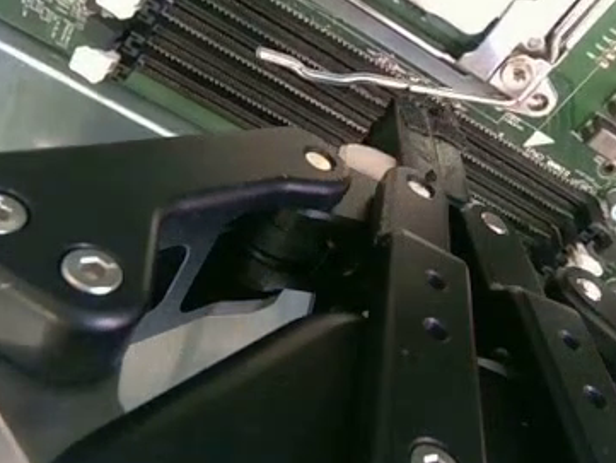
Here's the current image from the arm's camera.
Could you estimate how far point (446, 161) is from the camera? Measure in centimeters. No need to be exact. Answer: Roughly 14cm.
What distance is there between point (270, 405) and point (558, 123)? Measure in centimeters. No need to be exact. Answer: Roughly 14cm.
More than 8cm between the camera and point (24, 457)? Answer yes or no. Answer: No.
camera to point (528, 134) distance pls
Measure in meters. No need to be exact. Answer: Roughly 0.19m.
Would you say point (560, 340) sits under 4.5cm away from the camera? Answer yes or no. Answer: No.
